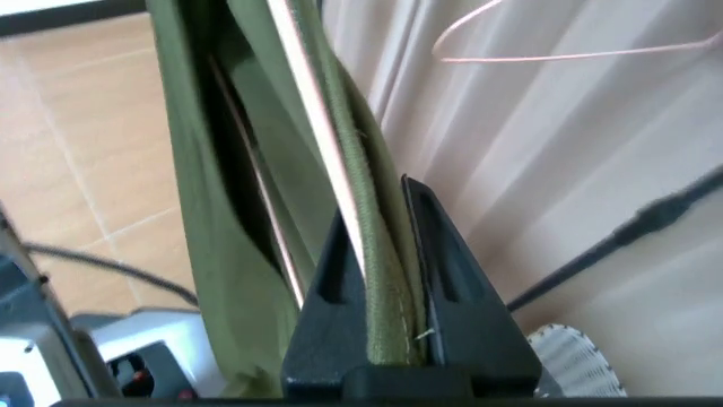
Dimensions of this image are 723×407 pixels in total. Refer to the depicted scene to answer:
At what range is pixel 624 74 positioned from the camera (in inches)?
23.14

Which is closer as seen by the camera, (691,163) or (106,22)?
(691,163)

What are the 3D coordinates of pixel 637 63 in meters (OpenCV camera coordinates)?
(0.435, -0.220, 0.568)

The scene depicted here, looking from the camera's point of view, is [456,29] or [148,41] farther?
[148,41]

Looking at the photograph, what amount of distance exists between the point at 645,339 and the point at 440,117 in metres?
0.677

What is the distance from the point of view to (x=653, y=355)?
2.635 ft

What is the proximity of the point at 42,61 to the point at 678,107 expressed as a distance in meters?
2.001

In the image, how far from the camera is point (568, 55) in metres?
0.621

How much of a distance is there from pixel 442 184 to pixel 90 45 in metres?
1.557

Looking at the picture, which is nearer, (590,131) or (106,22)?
(590,131)

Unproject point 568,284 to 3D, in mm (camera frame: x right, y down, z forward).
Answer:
(508, 190, 886)

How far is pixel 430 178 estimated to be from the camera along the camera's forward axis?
3.448ft

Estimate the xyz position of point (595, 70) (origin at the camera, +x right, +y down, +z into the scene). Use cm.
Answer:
(39.8, -22.6, 61.3)

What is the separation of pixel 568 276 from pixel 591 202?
0.207 metres

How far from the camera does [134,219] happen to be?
1208 mm

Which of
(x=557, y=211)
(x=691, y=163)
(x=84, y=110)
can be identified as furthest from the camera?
(x=84, y=110)

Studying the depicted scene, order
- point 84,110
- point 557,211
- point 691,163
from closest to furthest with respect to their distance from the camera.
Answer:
point 691,163
point 557,211
point 84,110

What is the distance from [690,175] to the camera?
0.591 m

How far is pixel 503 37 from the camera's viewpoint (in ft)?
2.268

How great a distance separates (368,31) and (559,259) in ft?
2.353

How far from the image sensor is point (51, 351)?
33.8 cm

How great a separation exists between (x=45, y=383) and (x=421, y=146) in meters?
0.886

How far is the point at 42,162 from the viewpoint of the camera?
1253 mm
